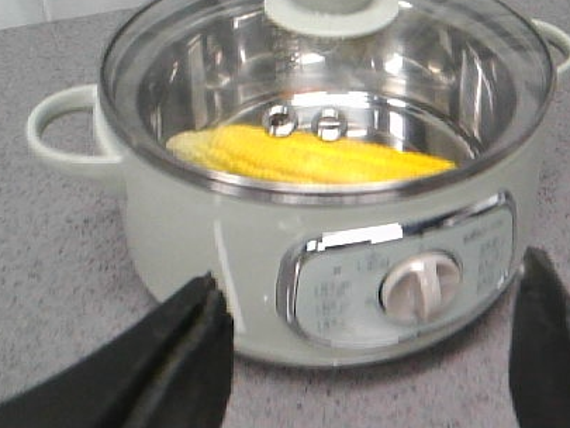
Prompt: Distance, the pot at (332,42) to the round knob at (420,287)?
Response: 4.8 inches

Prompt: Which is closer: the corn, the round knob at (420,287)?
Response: the round knob

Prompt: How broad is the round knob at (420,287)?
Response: 1.5 inches

